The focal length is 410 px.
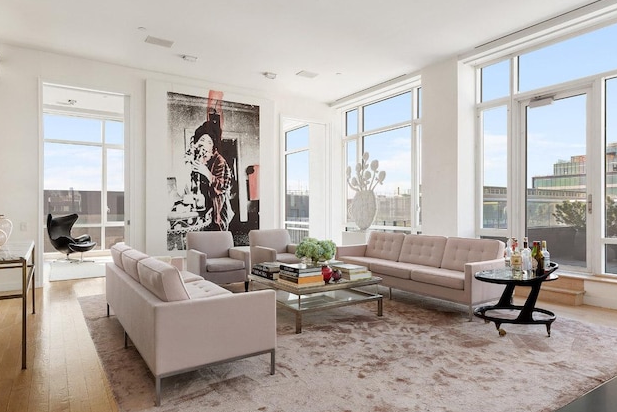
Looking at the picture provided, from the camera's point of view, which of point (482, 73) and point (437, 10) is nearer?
point (437, 10)

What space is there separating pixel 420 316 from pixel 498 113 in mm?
3530

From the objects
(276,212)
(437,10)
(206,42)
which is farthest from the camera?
(276,212)

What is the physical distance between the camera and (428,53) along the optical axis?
241 inches

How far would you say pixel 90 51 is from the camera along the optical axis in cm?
601

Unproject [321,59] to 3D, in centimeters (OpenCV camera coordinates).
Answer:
(20, -227, 640)

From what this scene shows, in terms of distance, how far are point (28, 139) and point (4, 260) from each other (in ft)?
12.7

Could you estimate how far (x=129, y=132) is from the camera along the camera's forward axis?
670 centimetres

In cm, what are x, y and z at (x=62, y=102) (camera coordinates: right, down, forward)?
(-529, -222, 884)

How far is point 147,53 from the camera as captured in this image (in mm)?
6079

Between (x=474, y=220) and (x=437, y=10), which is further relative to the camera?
(x=474, y=220)

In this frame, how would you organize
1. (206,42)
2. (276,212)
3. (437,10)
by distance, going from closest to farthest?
(437,10) → (206,42) → (276,212)

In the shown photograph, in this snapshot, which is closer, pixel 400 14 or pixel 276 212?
pixel 400 14

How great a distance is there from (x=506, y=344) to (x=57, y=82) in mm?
6731

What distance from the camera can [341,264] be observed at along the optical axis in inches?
183

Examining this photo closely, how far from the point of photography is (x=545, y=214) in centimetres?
562

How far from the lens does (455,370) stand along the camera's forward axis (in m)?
2.95

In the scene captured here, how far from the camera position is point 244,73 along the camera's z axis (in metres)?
6.98

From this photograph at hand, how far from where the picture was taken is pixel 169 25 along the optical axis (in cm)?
515

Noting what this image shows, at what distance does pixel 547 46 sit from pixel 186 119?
18.3ft

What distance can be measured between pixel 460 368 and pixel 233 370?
1.64 meters

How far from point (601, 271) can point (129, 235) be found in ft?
22.0

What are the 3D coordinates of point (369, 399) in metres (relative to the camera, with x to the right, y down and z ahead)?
(0.37, 1.18, 2.50)
